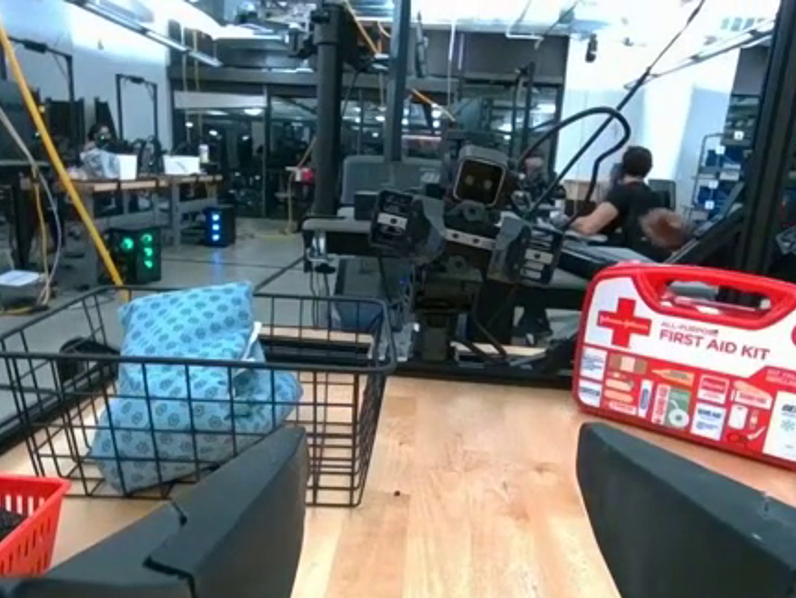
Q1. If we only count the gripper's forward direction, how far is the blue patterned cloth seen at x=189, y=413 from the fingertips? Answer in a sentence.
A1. Depth-wise, along the approach, the blue patterned cloth seen at x=189, y=413 lies in front of the fingers by 28.9 centimetres.

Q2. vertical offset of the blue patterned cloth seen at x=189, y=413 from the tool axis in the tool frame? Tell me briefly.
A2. You'd move 14.1 centimetres down.

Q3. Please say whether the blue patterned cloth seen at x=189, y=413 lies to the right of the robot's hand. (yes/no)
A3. No

